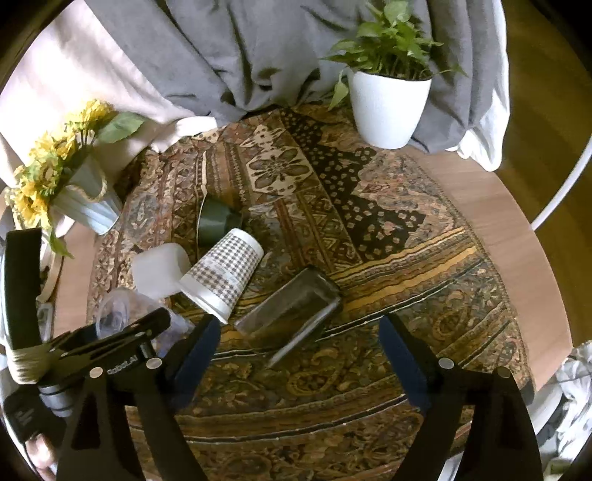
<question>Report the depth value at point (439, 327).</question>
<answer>~0.220 m</answer>
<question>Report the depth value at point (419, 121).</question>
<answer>~0.337 m</answer>
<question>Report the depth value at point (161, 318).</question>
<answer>~0.136 m</answer>
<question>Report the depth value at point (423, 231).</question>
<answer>~0.283 m</answer>
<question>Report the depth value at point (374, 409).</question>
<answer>~0.190 m</answer>
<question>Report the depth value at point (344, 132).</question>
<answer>~0.400 m</answer>
